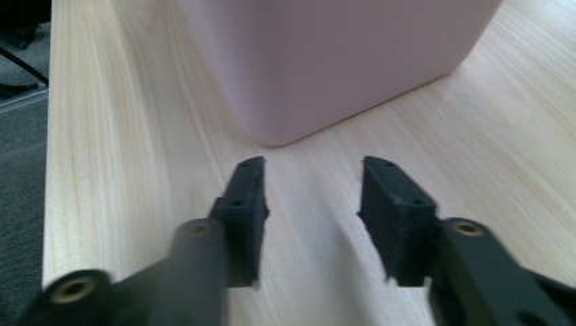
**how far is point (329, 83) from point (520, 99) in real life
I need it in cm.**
Approximately 12.1 centimetres.

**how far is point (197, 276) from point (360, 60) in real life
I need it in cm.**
Approximately 11.2 centimetres.

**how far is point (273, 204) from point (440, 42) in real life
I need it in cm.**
Approximately 11.7 centimetres.

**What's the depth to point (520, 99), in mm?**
Approximately 169 millimetres.

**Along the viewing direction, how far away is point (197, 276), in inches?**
Approximately 2.2 inches.

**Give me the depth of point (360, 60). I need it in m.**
Approximately 0.131 metres.

